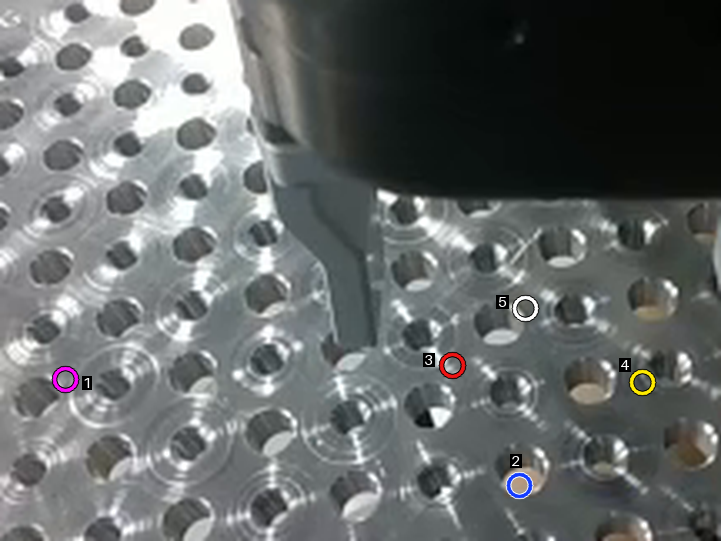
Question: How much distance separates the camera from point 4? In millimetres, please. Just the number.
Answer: 172

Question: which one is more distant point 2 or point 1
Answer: point 1

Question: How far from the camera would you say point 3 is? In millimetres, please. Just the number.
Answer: 181

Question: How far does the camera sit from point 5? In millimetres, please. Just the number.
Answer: 184

